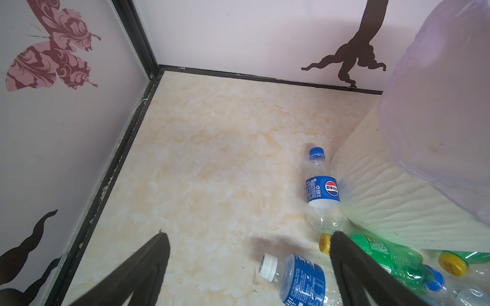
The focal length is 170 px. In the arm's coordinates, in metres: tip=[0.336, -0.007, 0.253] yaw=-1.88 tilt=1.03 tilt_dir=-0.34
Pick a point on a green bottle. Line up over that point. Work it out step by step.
Green bottle: at (399, 259)
Spot straight below the gripper: (239, 256)
Error right in the picture ≈ 0.244 m
Error up in the picture ≈ -0.007 m
Picture right, in the arm's axes = (cos(yaw), sin(yaw)) = (cos(-1.88), sin(-1.88)) = (-0.304, -0.953)
Picture up, in the arm's axes = (-sin(yaw), cos(yaw)) = (0.953, -0.304)
Move = error right * picture right + error up * picture up = 0.244 * (-0.304, -0.953) + (-0.007) * (0.953, -0.304) = (-0.081, -0.230) m
Goal = tip + move = (0.336, -0.007) + (-0.081, -0.230) = (0.255, -0.237) m
Distance to move = sqrt((-0.081)^2 + (-0.230)^2) = 0.244 m
Lined up already (within 0.02 m)? 0.244 >= 0.02, so no
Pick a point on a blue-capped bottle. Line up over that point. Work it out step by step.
Blue-capped bottle: at (325, 217)
Spot straight below the gripper: (239, 256)
Error right in the picture ≈ 0.172 m
Error up in the picture ≈ 0.061 m
Picture right, in the arm's axes = (cos(yaw), sin(yaw)) = (cos(-1.88), sin(-1.88)) = (-0.304, -0.953)
Picture up, in the arm's axes = (-sin(yaw), cos(yaw)) = (0.953, -0.304)
Move = error right * picture right + error up * picture up = 0.172 * (-0.304, -0.953) + 0.061 * (0.953, -0.304) = (0.006, -0.182) m
Goal = tip + move = (0.336, -0.007) + (0.006, -0.182) = (0.342, -0.189) m
Distance to move = sqrt(0.006^2 + (-0.182)^2) = 0.182 m
Lined up already (within 0.02 m)? 0.182 >= 0.02, so no
